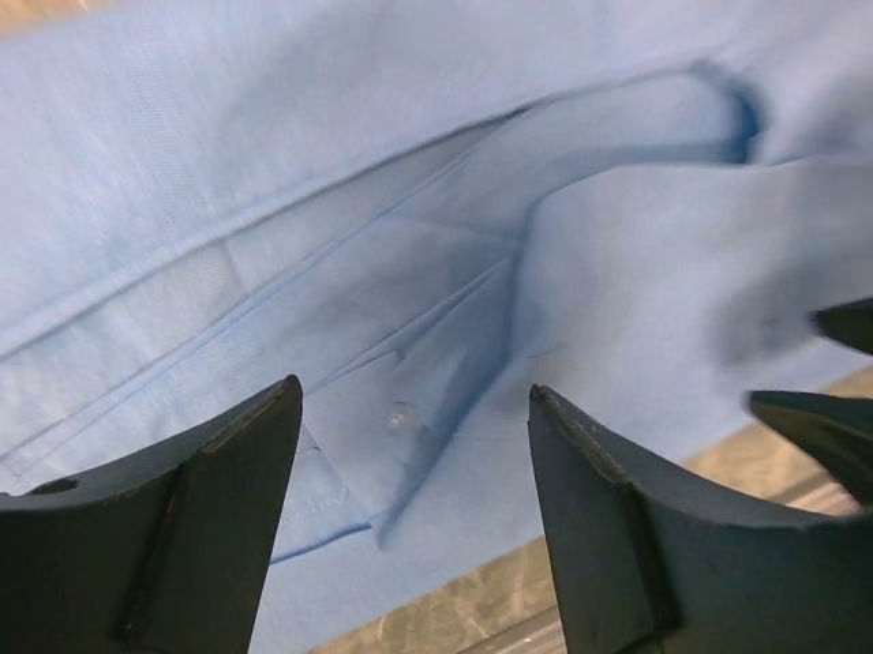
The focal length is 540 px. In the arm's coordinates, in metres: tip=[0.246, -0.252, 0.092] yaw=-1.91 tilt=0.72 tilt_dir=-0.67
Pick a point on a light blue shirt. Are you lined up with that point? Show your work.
Light blue shirt: at (426, 207)
Going straight down, the gripper lands at: (374, 341)
Gap right in the image ~ 0.020 m
Gap up in the image ~ 0.052 m
Image right, in the arm's axes = (cos(yaw), sin(yaw)) = (cos(-1.91), sin(-1.91)) = (-0.333, -0.943)
Image up, in the arm's axes = (-sin(yaw), cos(yaw)) = (0.943, -0.333)
Move = gap right * image right + gap up * image up = 0.020 * (-0.333, -0.943) + 0.052 * (0.943, -0.333) = (0.042, -0.036) m
Goal = tip + move = (0.246, -0.252) + (0.042, -0.036) = (0.288, -0.288) m
Distance to move = sqrt(0.042**2 + (-0.036)**2) = 0.055 m
Lined up (within 0.02 m)? 0.055 >= 0.02, so no
